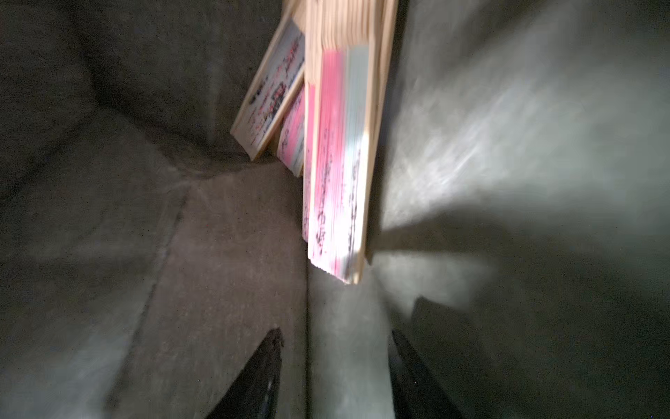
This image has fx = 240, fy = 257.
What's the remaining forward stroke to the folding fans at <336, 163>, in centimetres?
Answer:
~6.1 centimetres
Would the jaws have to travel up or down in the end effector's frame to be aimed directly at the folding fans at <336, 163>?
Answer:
up
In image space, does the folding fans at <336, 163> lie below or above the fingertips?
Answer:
above
